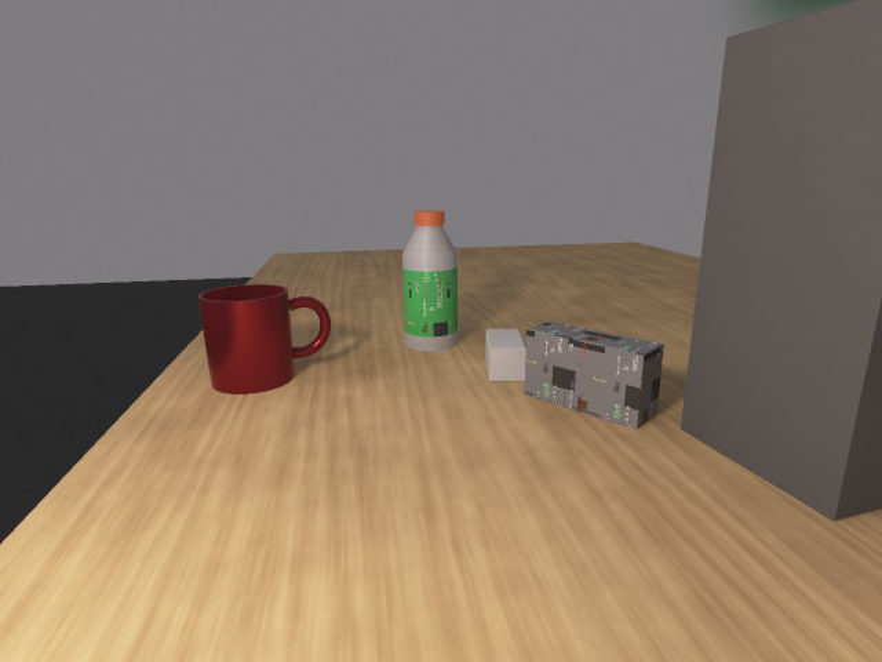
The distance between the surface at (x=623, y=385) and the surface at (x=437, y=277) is 21.9cm.
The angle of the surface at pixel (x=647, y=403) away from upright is 0 degrees.
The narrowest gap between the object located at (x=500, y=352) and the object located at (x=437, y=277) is 4.6cm.
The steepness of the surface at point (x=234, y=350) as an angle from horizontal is 89 degrees.
